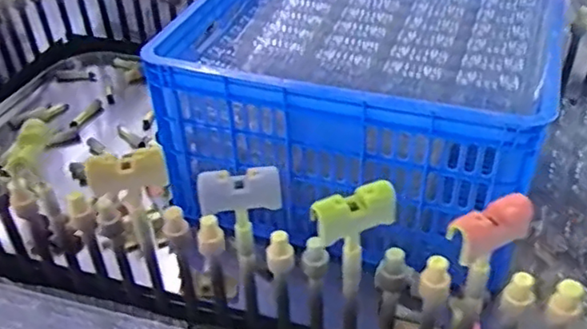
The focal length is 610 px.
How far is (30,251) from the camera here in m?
0.823

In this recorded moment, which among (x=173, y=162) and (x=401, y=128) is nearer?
(x=401, y=128)

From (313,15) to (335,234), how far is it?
0.354 m

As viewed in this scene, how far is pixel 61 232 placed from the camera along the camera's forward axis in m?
0.847

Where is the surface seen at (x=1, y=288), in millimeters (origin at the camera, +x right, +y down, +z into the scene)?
(-363, 155, 762)

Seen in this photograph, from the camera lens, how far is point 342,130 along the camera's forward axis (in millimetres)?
721

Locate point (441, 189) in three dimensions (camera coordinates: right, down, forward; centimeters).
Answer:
(17.5, 3.0, 72.5)

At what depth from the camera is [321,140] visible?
747mm

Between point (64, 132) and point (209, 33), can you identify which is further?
point (64, 132)

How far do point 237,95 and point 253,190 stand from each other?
0.195 metres

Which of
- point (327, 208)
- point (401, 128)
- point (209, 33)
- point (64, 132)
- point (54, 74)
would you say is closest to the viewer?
point (327, 208)

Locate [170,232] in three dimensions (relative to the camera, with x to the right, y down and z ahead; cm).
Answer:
(-12.6, 7.0, 63.1)

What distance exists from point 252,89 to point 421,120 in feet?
0.656

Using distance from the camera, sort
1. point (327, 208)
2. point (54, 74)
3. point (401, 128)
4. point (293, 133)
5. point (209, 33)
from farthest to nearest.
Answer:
point (54, 74) > point (209, 33) > point (293, 133) > point (401, 128) > point (327, 208)

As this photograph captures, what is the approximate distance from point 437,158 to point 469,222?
0.191m

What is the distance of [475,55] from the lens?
70.1 cm

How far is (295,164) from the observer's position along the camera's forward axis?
78.8 cm

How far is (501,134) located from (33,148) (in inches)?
18.98

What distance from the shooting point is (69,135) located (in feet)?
3.494

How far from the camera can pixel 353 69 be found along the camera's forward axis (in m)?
0.722

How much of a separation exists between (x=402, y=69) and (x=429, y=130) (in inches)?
3.25

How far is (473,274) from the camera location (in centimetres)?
56.1

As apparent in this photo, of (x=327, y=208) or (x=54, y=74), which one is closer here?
(x=327, y=208)
